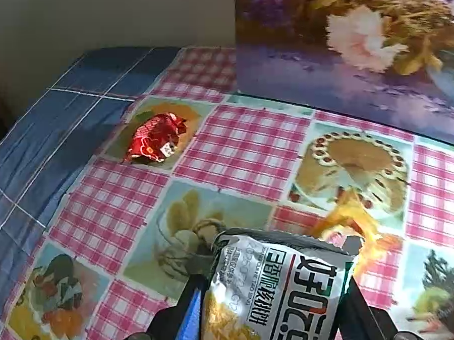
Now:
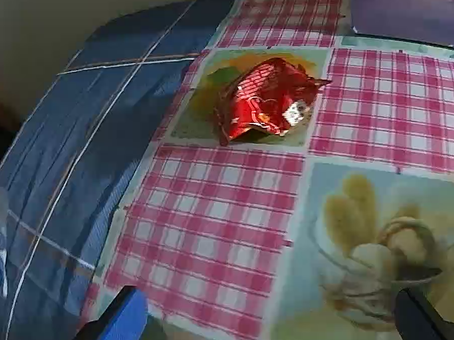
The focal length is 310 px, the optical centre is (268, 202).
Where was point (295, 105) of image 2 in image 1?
[168, 144]
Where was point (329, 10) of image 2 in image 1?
[231, 72]
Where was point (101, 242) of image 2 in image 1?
[52, 212]
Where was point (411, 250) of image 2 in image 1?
[210, 238]
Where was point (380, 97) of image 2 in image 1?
[230, 142]
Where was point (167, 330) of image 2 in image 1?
[74, 264]
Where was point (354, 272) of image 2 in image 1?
[174, 245]
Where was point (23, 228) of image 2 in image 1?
[5, 198]
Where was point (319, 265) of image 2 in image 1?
[157, 238]
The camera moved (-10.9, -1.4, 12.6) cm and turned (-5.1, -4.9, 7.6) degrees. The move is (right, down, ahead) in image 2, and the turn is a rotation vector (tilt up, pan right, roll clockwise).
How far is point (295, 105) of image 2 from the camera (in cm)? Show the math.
Match in image 1: (168, 144)
Lens distortion: too large to triangulate
Estimated depth ≈ 19.8 cm
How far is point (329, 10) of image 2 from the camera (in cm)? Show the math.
Match in image 1: (231, 72)
Lens distortion: too large to triangulate
Estimated depth ≈ 28.4 cm
